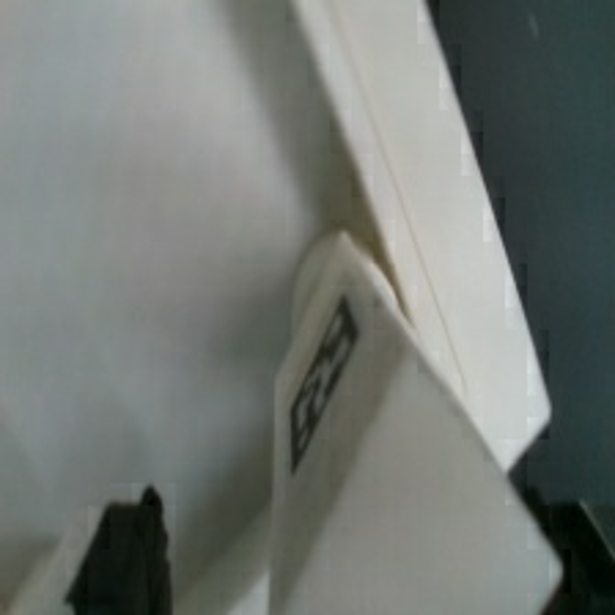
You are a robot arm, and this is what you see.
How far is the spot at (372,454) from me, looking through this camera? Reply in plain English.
Looks like 5.5 cm.
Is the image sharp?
No, it is soft and blurry, with visible compression artifacts.
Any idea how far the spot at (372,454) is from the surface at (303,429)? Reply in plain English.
Roughly 1.9 cm in a straight line.
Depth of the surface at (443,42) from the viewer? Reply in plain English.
Around 14.3 cm.
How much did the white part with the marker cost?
Can't tell from a photo.
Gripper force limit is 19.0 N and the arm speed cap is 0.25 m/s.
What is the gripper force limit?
The gripper force limit is 19.0 N.
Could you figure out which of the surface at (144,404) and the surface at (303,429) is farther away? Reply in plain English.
The surface at (144,404) is farther.
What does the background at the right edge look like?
A plain, dark blue-grey area.
